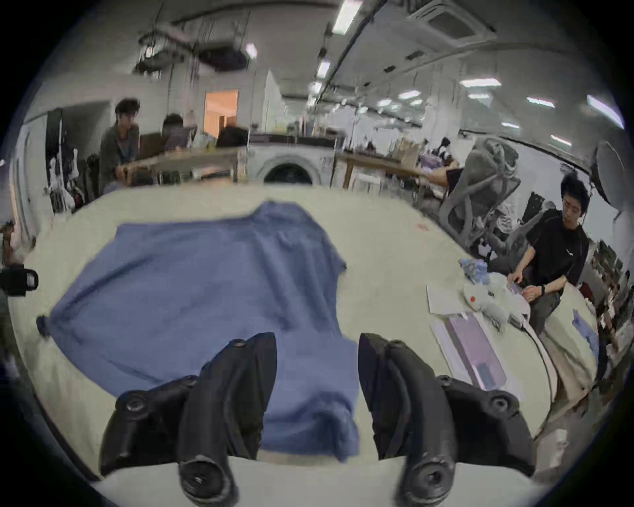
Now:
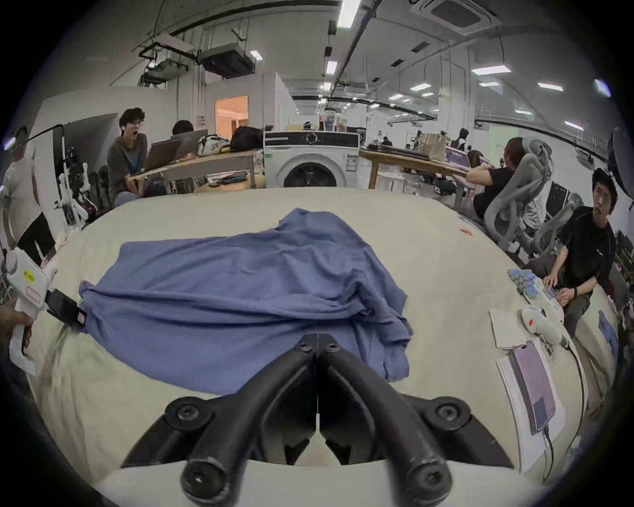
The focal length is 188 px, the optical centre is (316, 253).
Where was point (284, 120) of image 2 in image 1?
[272, 118]
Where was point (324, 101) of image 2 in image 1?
[313, 102]
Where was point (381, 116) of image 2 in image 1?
[368, 120]
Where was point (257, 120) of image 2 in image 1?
[245, 117]
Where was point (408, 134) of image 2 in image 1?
[393, 141]
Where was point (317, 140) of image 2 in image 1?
[297, 141]
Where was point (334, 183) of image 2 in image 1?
[310, 184]
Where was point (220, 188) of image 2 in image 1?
[204, 182]
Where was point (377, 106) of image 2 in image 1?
[365, 111]
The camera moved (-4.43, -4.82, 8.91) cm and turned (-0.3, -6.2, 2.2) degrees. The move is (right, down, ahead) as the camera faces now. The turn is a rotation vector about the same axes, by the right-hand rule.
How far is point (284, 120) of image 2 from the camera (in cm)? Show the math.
Same point in image 1: (272, 118)
Lens distortion: too large to triangulate
Estimated depth ≈ 557.0 cm
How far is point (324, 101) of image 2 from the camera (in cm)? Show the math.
Same point in image 1: (313, 102)
Lens distortion: too large to triangulate
Estimated depth ≈ 588.9 cm
